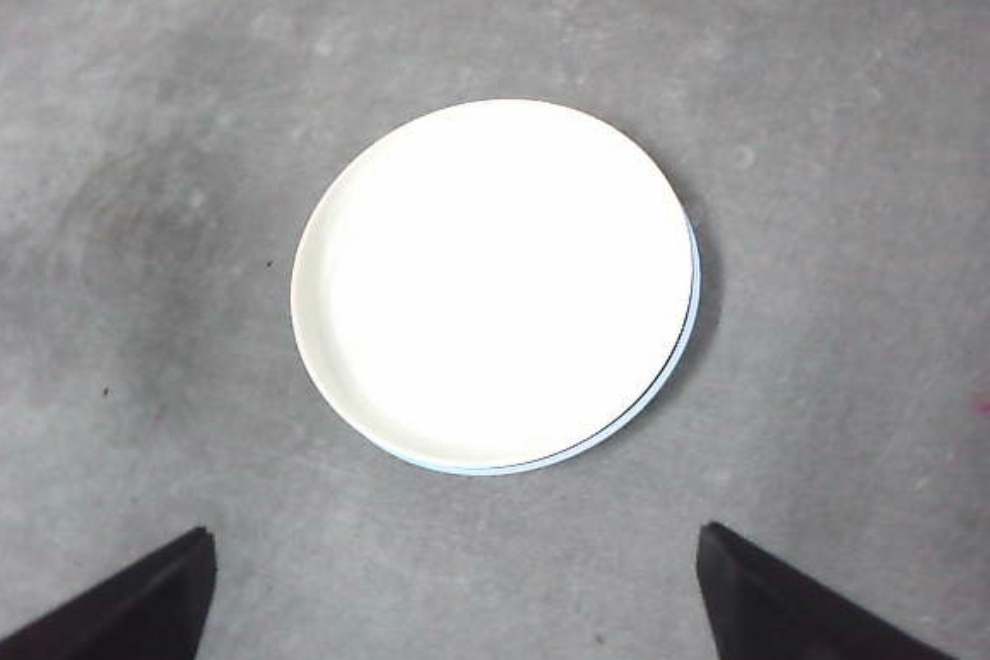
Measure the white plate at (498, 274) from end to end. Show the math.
True size ≈ 20.4 cm
Edges: (313, 377), (674, 197)
Apparent size = √((674 - 313)² + (377 - 197)²) = 403 px
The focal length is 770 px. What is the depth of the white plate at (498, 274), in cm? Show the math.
Depth = focal length × true size / apparent size = 770 × 20.4 / 403 = 39.0 cm
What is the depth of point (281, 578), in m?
0.384
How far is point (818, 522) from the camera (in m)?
0.330
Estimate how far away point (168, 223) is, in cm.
49.6
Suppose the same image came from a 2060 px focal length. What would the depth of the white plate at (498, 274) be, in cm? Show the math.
Depth = focal length × true size / apparent size = 2060 × 20.4 / 403 = 104.3 cm
